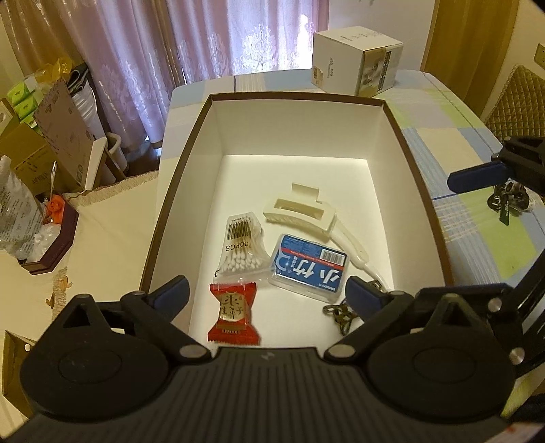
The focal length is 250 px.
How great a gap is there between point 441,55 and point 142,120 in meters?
1.60

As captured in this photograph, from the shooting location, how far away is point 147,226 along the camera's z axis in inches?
26.32

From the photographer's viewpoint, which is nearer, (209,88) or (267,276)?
(267,276)

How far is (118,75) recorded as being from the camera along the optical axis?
1101mm

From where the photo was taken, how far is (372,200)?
0.35 meters

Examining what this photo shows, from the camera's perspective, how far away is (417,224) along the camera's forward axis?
0.23 m

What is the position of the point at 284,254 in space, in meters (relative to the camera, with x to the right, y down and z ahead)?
(0.017, 0.041, 0.277)

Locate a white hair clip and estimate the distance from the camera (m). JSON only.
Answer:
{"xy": [299, 211], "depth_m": 0.314}

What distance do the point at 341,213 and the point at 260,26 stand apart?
1336 mm

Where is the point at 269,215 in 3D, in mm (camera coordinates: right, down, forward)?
(1, -2, 319)

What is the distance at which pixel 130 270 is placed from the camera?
598mm

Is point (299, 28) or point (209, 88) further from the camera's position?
point (299, 28)

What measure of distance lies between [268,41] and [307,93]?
1.24 metres

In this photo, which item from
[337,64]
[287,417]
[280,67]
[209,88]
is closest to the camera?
[287,417]

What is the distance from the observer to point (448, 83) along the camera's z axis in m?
0.66

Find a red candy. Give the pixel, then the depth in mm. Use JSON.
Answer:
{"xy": [233, 314], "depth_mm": 245}

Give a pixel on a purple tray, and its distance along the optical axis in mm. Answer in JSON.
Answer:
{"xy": [50, 239], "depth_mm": 600}

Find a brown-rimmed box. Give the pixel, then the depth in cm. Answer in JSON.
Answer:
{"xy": [183, 177], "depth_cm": 25.2}

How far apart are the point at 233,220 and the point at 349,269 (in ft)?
0.50

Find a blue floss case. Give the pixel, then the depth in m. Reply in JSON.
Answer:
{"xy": [311, 266], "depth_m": 0.267}

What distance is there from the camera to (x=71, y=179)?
2.532 ft

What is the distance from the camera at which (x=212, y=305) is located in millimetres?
277

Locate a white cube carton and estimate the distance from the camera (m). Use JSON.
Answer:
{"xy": [354, 65], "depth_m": 0.417}
